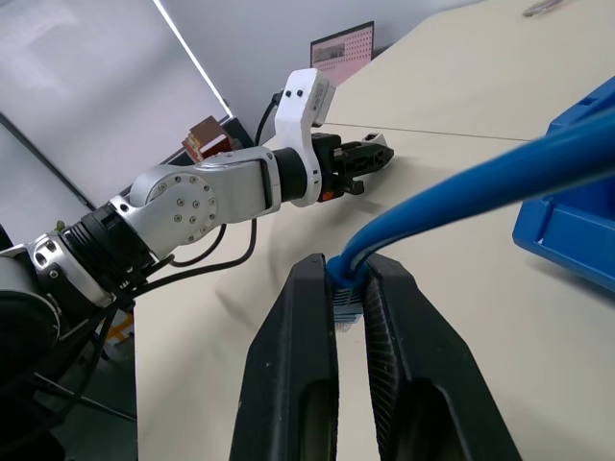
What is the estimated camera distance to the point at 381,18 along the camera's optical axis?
90.3 centimetres

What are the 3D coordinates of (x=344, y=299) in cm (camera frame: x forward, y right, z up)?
(9.0, 1.0, -1.6)

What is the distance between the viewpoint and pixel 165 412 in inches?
11.34

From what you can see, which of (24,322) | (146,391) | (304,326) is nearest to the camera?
(304,326)

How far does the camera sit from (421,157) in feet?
1.24

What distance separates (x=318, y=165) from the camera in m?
0.33

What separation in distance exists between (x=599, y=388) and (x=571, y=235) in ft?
0.22

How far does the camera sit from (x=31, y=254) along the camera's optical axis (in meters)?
0.27

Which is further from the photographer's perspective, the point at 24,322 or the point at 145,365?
the point at 145,365

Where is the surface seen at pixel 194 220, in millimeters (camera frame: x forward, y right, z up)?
(290, -83, 8)

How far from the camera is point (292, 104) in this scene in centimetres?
32.9

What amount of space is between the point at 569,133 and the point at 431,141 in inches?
14.58

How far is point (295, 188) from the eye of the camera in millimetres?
330

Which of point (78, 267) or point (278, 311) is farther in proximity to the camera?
point (78, 267)

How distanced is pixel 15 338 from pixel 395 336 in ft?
0.87

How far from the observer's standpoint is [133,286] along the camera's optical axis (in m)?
0.29

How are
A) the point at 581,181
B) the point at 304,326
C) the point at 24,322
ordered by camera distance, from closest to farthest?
the point at 581,181, the point at 304,326, the point at 24,322

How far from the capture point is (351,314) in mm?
96

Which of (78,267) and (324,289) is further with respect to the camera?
(78,267)

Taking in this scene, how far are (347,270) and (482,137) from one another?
0.32 m

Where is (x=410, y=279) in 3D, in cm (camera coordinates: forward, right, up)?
(7.7, 2.2, -1.0)

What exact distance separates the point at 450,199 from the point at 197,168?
0.855ft

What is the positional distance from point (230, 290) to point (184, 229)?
0.11 metres
